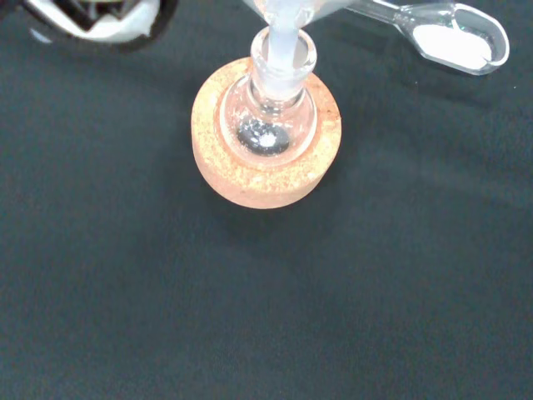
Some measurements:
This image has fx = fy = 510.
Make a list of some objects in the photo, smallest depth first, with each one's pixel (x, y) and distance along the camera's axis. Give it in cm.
1. round-bottom glass flask: [267, 117], 24.6 cm
2. clear plastic scoop: [463, 37], 32.2 cm

